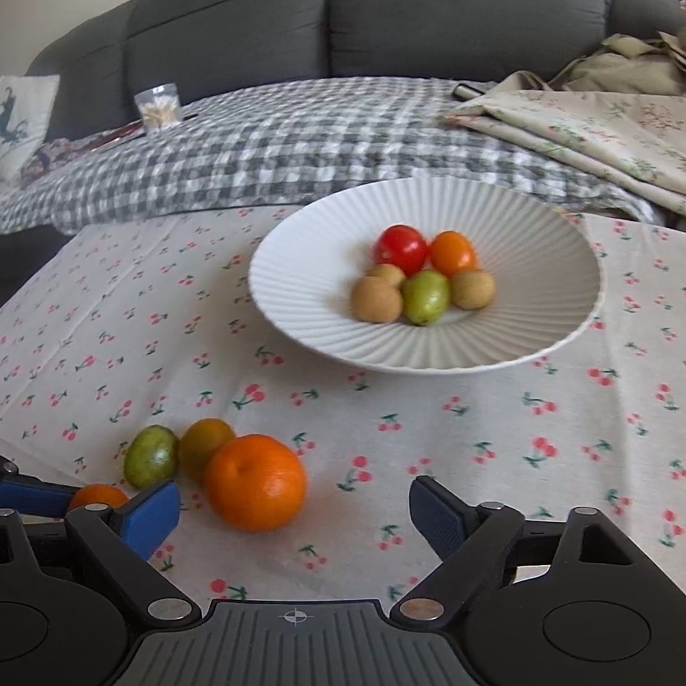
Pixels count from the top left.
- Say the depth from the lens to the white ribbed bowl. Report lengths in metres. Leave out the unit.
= 0.225
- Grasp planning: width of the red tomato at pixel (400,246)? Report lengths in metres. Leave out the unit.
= 0.032
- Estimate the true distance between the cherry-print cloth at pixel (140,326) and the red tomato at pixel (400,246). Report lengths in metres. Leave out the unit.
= 0.199
